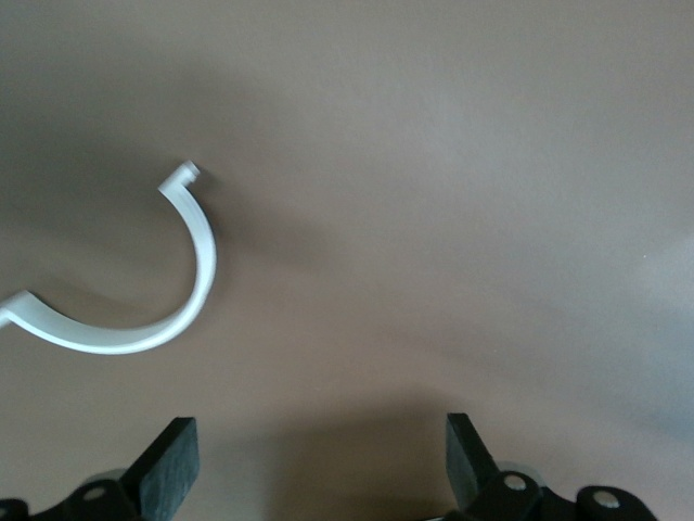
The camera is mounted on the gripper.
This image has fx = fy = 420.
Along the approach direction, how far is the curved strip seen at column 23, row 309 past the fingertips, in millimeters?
162 mm
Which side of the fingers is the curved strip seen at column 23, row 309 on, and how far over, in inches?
9.6 in left
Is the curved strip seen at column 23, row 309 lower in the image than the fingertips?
no
